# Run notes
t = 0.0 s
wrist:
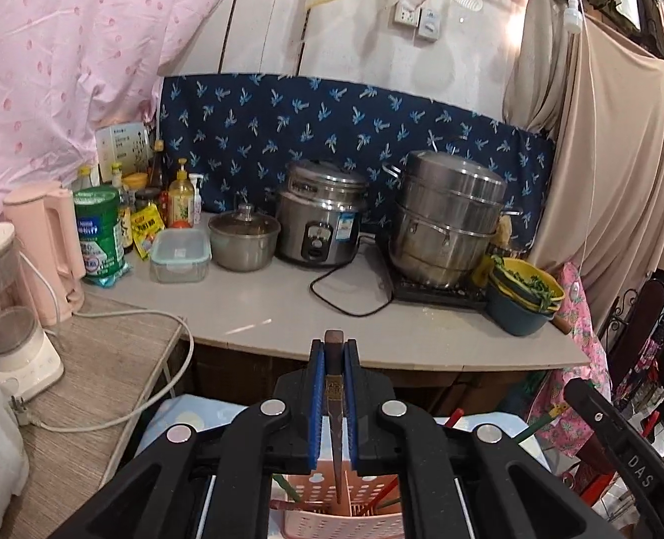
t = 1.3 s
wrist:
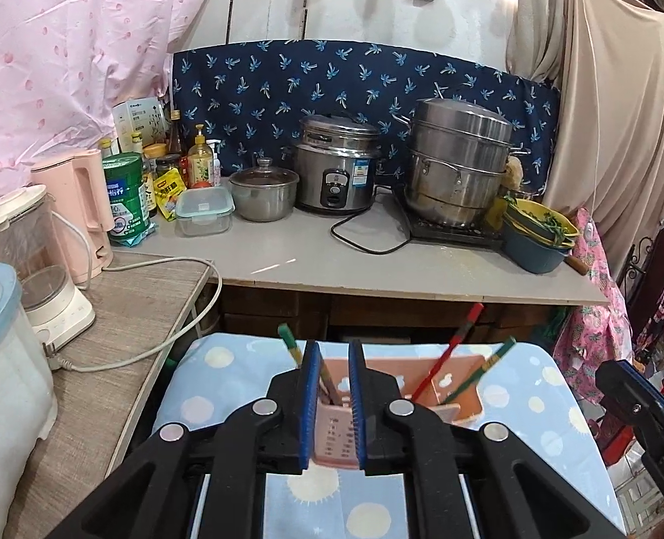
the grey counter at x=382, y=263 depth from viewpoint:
66.8 cm
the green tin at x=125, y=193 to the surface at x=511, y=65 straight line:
138.1 cm
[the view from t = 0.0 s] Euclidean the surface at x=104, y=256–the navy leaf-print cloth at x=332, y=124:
75.6 cm
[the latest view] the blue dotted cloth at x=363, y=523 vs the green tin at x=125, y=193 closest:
The blue dotted cloth
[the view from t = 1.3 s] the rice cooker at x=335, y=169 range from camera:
76.7 cm
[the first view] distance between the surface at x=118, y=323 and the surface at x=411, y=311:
64.8 cm
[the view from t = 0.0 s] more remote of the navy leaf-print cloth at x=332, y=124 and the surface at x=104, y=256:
The navy leaf-print cloth at x=332, y=124
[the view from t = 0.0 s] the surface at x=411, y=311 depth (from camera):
73.6 cm
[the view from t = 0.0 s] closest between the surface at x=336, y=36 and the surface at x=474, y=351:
The surface at x=474, y=351
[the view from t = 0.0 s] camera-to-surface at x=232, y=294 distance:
66.3 cm
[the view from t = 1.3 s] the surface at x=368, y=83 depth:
87.3 cm
